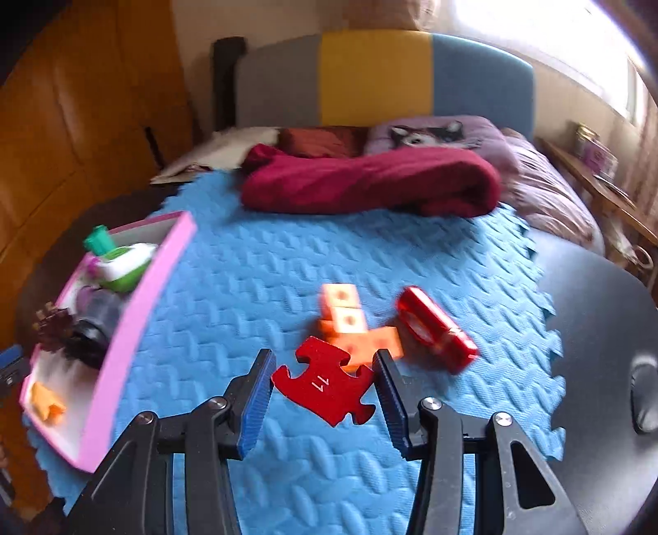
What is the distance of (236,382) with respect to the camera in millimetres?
92

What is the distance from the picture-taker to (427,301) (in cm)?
16.6

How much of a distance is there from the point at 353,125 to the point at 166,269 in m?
0.783

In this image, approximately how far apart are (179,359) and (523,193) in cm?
56.2

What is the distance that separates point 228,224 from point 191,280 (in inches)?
3.67

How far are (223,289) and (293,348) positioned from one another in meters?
0.093

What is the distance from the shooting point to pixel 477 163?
198mm

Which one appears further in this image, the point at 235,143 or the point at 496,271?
the point at 235,143

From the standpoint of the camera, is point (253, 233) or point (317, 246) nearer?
point (317, 246)

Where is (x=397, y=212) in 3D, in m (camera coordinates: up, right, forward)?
(0.087, 0.086, 0.277)

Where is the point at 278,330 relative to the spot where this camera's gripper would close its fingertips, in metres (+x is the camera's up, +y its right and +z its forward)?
(0.003, -0.036, 0.060)

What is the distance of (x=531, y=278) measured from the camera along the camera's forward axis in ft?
0.656

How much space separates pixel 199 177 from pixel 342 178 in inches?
12.56

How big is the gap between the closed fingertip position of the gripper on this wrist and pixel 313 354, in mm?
15

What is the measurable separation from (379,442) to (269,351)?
9.0 cm

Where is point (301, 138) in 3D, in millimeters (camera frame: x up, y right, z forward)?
(336, -51, 500)

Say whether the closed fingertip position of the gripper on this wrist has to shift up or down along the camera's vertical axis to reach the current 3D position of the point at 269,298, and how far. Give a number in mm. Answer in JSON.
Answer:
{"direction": "up", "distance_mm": 26}

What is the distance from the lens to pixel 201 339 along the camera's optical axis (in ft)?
0.616

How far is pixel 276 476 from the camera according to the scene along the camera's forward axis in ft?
0.394

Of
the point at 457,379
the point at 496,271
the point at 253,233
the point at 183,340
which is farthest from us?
the point at 253,233

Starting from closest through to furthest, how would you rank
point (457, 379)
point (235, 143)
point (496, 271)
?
point (457, 379) < point (496, 271) < point (235, 143)

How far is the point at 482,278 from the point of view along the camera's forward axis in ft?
0.673

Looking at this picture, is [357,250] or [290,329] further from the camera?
[357,250]

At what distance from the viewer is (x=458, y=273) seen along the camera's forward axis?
0.211 m

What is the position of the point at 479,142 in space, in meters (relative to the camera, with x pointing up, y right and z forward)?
(0.314, 0.339, 0.403)

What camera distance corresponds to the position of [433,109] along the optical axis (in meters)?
0.604

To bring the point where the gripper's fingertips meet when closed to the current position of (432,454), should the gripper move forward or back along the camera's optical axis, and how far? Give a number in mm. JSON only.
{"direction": "back", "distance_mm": 76}
